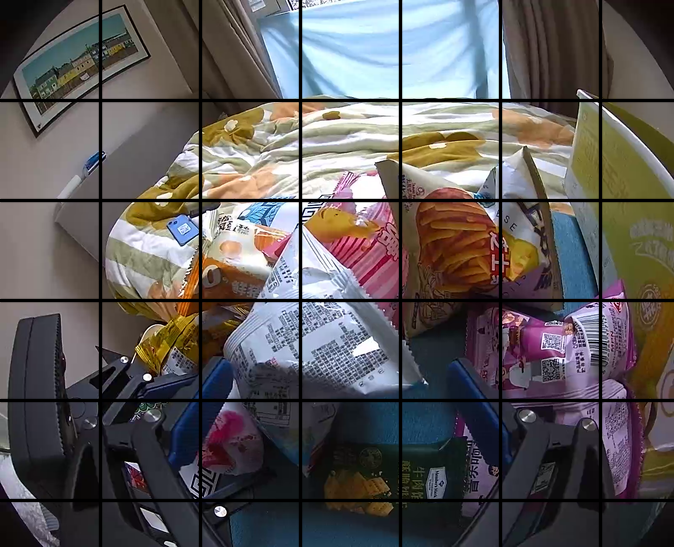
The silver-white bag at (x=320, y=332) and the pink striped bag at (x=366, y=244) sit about 3 inches from each other.
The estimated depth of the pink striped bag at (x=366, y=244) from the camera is 6 inches.
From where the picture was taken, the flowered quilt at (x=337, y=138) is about 28 inches away.
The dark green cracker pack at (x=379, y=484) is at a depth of 4 inches.
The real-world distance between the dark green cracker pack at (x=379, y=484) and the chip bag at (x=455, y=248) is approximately 5 inches.
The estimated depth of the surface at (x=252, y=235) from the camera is 7 inches.
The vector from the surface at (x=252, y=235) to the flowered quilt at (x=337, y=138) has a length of 27 inches.
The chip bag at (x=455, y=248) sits 5 inches from the camera.
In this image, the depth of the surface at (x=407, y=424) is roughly 5 inches.
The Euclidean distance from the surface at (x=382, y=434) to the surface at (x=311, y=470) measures 2 inches.
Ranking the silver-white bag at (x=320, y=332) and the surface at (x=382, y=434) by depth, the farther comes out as the surface at (x=382, y=434).
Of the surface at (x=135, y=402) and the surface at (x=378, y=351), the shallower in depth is the surface at (x=378, y=351).
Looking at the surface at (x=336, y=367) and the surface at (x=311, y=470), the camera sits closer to the surface at (x=336, y=367).
